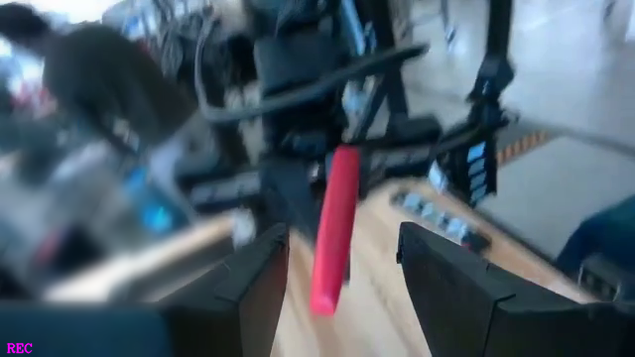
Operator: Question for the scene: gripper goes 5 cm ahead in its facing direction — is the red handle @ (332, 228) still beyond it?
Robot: Nope.
